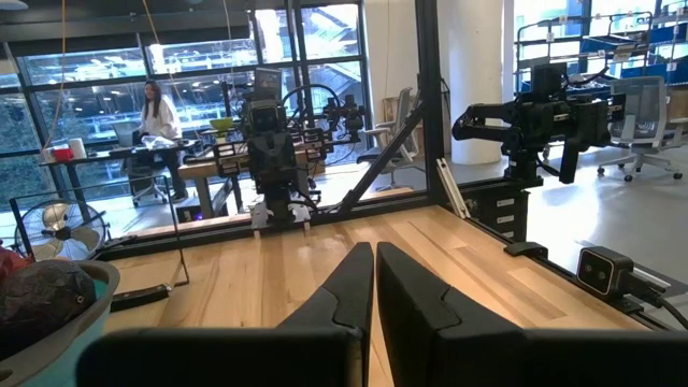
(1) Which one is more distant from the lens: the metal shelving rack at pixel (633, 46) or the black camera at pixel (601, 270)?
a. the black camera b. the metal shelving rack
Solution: b
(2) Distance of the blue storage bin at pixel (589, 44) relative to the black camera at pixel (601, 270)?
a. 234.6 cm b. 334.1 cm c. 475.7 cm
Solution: c
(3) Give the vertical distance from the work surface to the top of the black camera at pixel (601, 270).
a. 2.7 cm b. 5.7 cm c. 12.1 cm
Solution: b
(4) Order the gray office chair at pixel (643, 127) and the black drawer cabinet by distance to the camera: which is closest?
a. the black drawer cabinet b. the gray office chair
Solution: a
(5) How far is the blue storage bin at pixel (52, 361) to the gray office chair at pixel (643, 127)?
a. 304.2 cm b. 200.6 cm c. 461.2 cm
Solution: c
